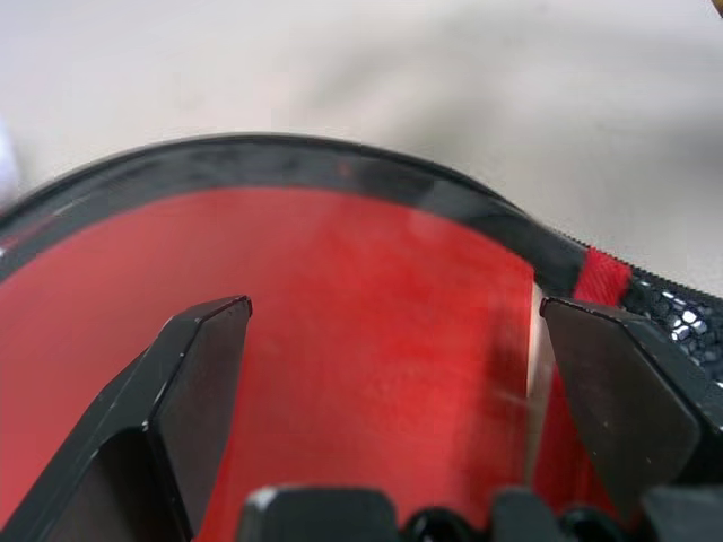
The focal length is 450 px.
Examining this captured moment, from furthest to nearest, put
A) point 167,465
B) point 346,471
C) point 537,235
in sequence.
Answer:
point 537,235, point 346,471, point 167,465

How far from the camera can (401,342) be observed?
0.113 m

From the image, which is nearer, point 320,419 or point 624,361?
point 624,361

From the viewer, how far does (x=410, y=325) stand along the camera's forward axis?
0.381ft

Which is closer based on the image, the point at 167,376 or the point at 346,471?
the point at 167,376

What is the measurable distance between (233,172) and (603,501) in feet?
0.451

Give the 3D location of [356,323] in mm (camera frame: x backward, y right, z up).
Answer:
(-116, -1, -13)

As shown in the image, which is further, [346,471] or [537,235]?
[537,235]

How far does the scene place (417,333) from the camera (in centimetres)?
11.5

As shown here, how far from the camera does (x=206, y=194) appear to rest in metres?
0.150

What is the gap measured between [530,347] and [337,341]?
0.048m

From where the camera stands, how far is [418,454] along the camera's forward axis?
0.316 feet

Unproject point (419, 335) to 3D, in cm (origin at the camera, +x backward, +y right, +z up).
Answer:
(-11.4, 1.5, -1.6)

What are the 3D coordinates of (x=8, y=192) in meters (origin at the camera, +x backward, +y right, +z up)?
(-0.179, -0.144, 0.034)

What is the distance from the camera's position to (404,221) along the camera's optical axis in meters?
0.138

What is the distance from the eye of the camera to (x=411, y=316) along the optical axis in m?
0.118

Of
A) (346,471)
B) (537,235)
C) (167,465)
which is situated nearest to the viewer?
(167,465)

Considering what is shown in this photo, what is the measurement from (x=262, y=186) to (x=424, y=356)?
0.081m

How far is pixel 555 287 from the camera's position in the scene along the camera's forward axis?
0.119 m

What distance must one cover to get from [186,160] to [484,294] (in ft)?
0.360

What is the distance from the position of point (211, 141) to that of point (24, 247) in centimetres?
6.9

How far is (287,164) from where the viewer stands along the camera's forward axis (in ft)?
0.502
